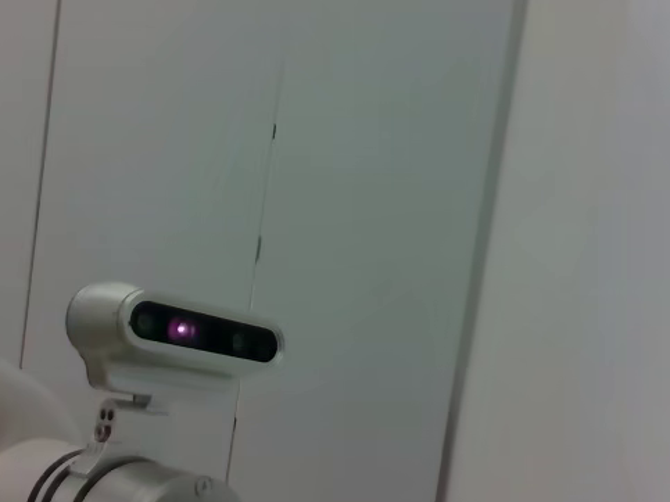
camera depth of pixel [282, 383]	1.49 metres
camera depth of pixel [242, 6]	1.41 metres
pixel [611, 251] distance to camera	0.94 metres
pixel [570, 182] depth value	1.15 metres
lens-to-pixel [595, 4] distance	1.14 metres
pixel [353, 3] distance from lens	1.41 metres
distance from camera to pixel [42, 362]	1.48 metres
